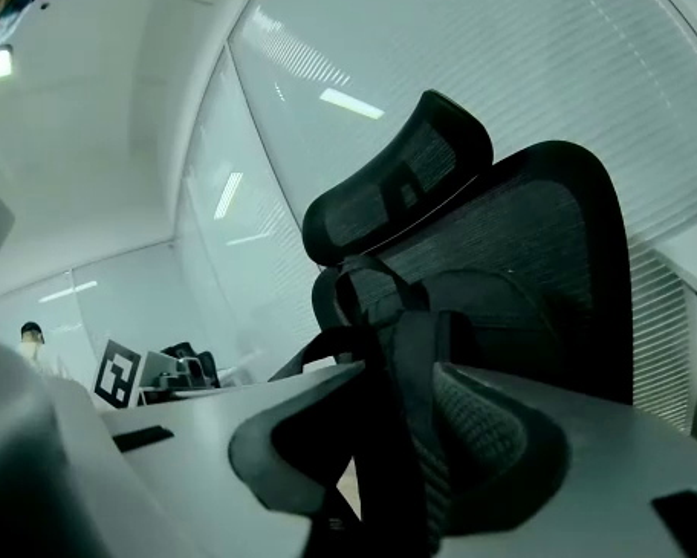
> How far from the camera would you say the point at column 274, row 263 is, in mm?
It's roughly 998 mm from the lens.
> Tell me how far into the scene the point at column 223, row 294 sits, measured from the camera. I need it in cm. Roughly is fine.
It's roughly 160 cm from the lens.
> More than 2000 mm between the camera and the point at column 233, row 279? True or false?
false
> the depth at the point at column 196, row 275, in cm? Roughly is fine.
About 204 cm from the camera.
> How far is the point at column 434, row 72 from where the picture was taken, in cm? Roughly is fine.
The point at column 434, row 72 sits about 37 cm away.
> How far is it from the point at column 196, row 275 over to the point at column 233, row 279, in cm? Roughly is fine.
Best guess: 97 cm.
